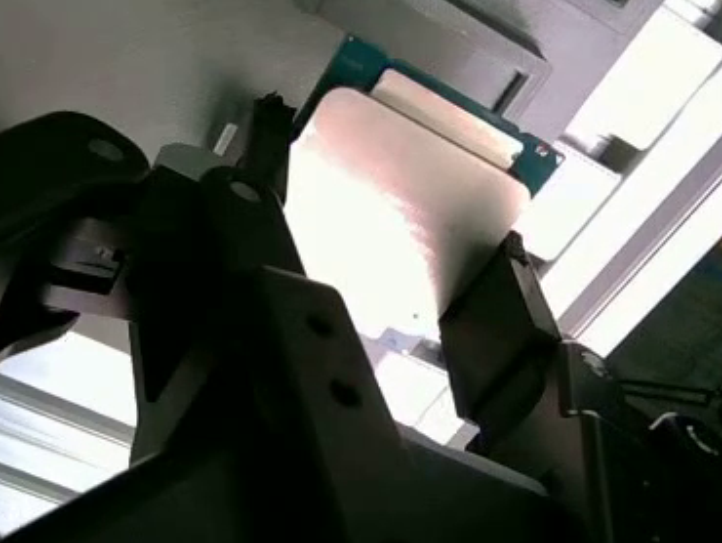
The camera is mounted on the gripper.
- In terms of distance from the camera, does the spot at pixel [584, 499] exceed the spot at pixel [387, 41]? Answer yes or no.
- No
- How far does the spot at pixel [689, 22] lie from the point of view of this shot in cm? Round it. Say it as you would aloud.
- Nineteen centimetres
- Where along the depth axis is the spot at pixel [623, 252], counting from the camera in cm? Round it. Say it as you would aloud.
- Twenty-two centimetres
- Who's farther from the camera here, the spot at pixel [319, 51] or the spot at pixel [118, 458]?
- The spot at pixel [118, 458]
- Find the depth of the spot at pixel [94, 14]. Report lengths in cm. Round it. Say it as you would aloud.
- Seventeen centimetres
- Please give distance of the spot at pixel [689, 22] from the spot at pixel [94, 14]. Report lengths in cm. Round it. Say it as you would aloud.
- Fourteen centimetres
